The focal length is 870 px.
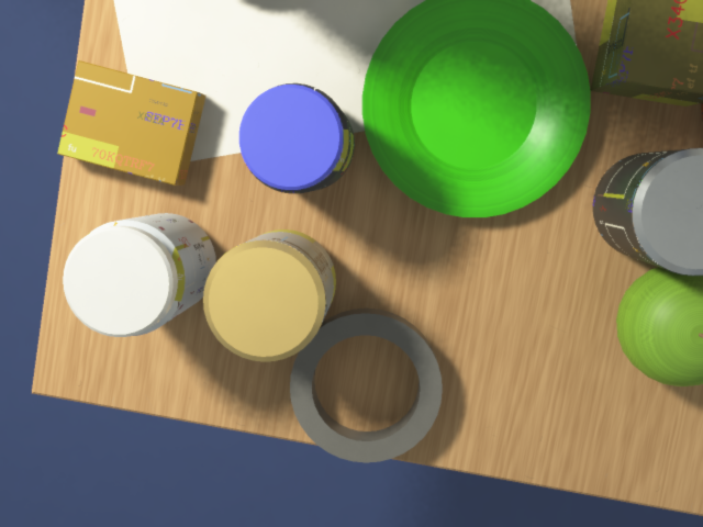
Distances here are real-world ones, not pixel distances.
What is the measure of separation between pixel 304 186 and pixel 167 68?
0.175 meters

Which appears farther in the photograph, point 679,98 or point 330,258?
point 330,258

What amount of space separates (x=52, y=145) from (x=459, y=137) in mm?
1005

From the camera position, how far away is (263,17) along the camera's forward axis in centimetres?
61.3

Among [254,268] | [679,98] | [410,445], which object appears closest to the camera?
[254,268]

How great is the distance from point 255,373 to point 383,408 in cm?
9.7

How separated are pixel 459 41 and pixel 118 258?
0.275m

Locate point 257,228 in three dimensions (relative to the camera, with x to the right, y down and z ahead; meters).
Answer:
(-0.068, -0.025, 0.628)

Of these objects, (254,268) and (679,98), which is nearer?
(254,268)

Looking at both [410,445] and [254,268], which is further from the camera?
[410,445]

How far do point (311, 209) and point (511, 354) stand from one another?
0.178m

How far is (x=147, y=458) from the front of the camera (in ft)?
4.862

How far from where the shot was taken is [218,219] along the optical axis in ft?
2.063

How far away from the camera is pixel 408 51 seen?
599 millimetres

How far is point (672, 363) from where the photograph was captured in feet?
1.822

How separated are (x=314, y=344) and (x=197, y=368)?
9.5 centimetres

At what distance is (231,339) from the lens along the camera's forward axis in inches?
20.67

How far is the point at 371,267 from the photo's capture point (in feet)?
2.059

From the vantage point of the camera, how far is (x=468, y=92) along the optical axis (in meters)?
0.608

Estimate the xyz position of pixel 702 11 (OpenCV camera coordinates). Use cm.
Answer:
(21.3, -15.3, 53.0)

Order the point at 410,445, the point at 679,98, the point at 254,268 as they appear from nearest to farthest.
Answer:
the point at 254,268, the point at 679,98, the point at 410,445

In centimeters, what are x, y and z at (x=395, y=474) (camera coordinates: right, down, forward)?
(7.5, 35.5, 146.6)

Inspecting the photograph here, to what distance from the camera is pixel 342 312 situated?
63.1 centimetres
